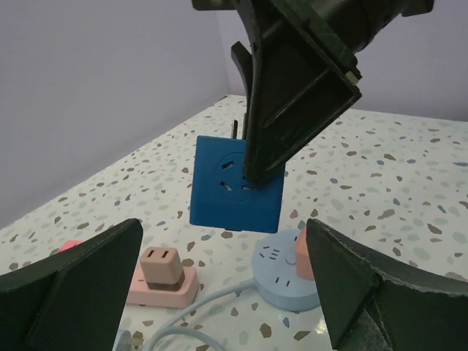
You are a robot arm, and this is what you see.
In the camera image, which way does the gripper travel when it goes straight from the round socket over to the pink adapter: right or left?
Answer: Left
Which way would a fan aimed from the pink adapter at the round socket push the air, right or left as seen by the camera?
Answer: Right
If this image loads line by line from the bottom up, which of the cube @ x=235, y=183 or the pink adapter appears on screen first?
Answer: The pink adapter
Sliding a ruler held flat across the picture from its top edge downward, which of the cube @ x=235, y=183 or the round socket does the ruler reach first?
Answer: The cube
